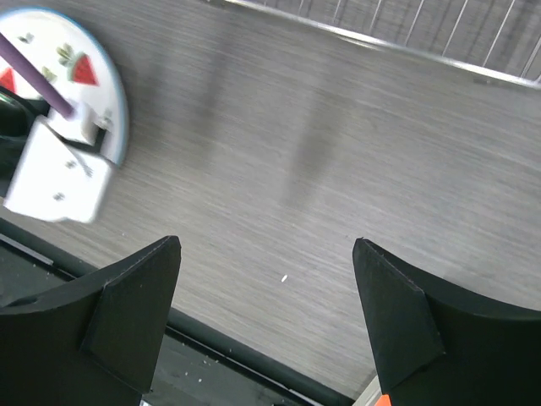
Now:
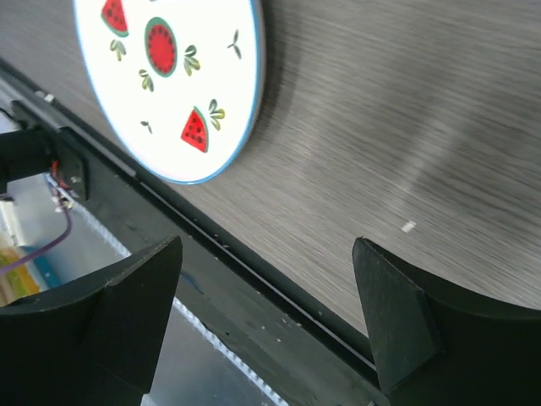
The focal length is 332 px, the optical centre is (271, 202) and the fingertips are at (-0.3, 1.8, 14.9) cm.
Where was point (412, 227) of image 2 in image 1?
[285, 278]
